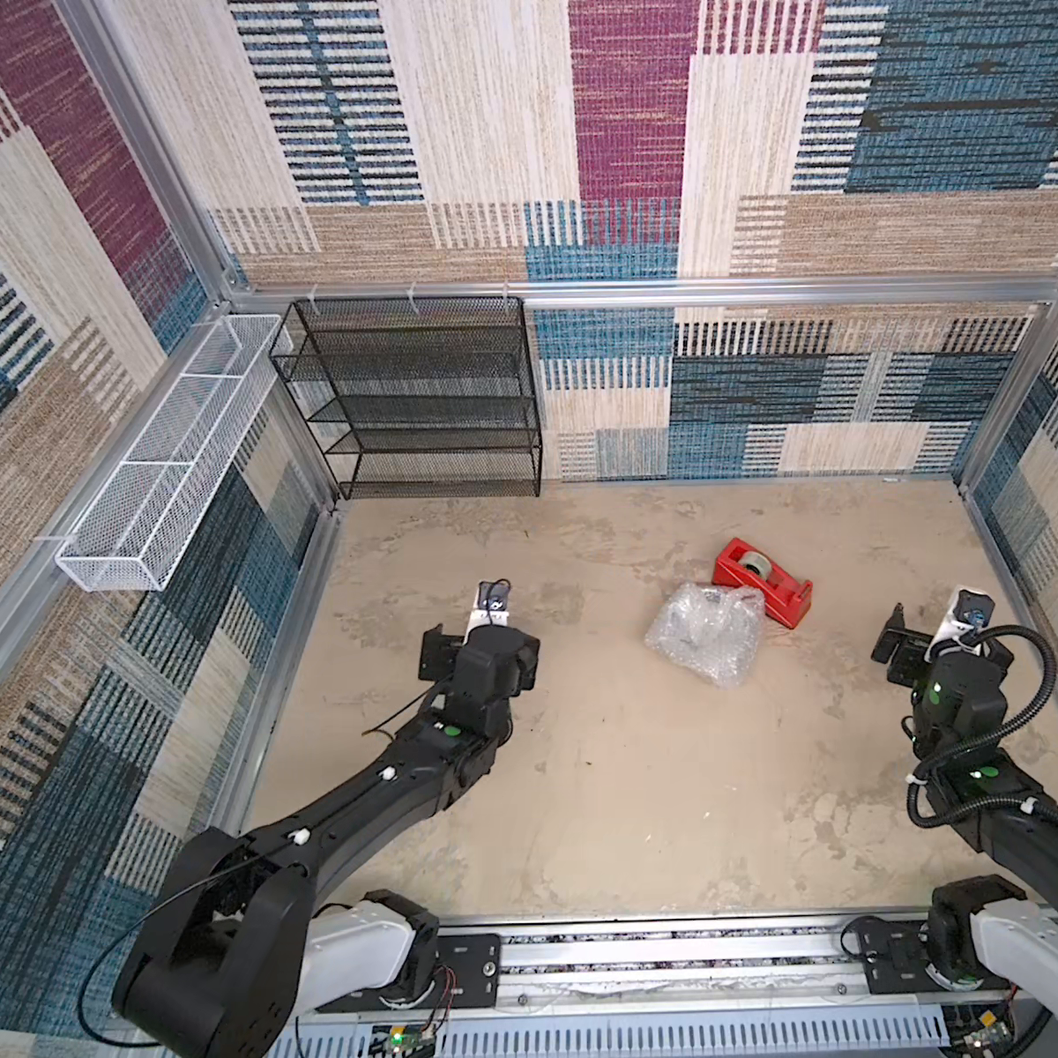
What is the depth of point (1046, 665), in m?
0.601
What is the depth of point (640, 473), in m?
1.254
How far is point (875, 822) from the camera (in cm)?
85.6
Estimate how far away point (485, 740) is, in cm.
66.8
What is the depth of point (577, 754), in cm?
90.8
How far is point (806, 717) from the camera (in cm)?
94.5
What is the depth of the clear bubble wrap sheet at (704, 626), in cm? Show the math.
Physical size ≈ 15.2 cm
Endpoints: (655, 608), (753, 644)
Size in the image = sqrt((753 - 655)^2 + (644 - 608)^2) = 104 px
Focal length ≈ 670 px
Depth = focal length * physical size / size in the image = 670 * 15.2 / 104 = 97.9 cm
